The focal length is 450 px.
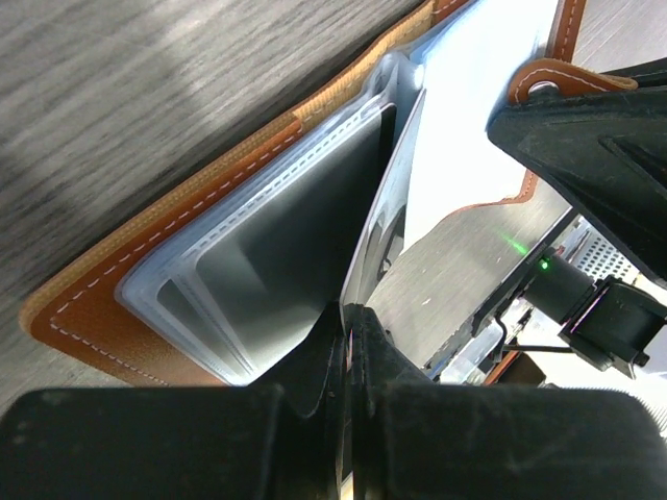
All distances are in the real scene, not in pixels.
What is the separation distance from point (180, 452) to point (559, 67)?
0.149 m

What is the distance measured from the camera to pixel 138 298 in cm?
7.9

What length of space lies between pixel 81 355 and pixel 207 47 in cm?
5.9

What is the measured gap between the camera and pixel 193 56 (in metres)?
0.069

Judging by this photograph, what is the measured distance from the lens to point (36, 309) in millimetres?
74

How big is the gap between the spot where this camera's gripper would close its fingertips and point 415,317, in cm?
14.0

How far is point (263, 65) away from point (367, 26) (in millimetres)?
27

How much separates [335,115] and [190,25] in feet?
0.113

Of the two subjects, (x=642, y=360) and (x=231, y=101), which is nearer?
(x=231, y=101)

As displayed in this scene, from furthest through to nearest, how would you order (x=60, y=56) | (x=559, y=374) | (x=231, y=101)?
(x=559, y=374) → (x=231, y=101) → (x=60, y=56)

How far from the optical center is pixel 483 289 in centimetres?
40.2

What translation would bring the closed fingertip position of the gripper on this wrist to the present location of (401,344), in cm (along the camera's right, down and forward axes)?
(4.2, 4.4, 14.8)

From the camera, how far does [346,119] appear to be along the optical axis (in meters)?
0.092

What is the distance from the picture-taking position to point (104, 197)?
7.4 centimetres

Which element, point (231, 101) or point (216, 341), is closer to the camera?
point (231, 101)

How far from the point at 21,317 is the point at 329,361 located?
0.053 metres

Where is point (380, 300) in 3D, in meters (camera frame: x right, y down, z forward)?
(0.022, 0.023, 0.208)

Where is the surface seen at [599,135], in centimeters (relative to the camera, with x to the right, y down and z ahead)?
(8.0, -3.4, 13.1)

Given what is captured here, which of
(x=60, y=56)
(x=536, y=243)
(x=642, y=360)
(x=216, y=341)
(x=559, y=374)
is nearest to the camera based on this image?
(x=60, y=56)

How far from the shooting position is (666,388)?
388 millimetres

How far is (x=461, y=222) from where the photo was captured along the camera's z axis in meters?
0.226

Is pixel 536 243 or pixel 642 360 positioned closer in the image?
pixel 642 360

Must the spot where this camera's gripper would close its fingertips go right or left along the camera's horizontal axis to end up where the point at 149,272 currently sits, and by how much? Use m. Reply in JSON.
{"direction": "left", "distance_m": 0.035}

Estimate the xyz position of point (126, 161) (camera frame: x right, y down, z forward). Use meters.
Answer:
(-0.033, -0.014, 0.073)

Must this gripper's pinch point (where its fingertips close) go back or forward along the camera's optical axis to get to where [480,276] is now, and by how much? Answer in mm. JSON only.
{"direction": "forward", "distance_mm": 204}

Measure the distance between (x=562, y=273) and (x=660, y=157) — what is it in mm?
380

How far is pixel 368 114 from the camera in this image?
0.095m
